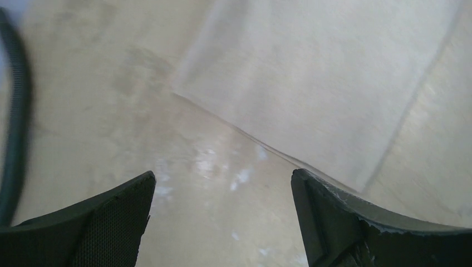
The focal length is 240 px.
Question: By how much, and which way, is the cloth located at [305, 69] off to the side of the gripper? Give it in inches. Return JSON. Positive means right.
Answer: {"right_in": 3.4}

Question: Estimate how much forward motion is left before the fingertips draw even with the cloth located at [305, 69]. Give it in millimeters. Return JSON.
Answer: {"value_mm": 167}

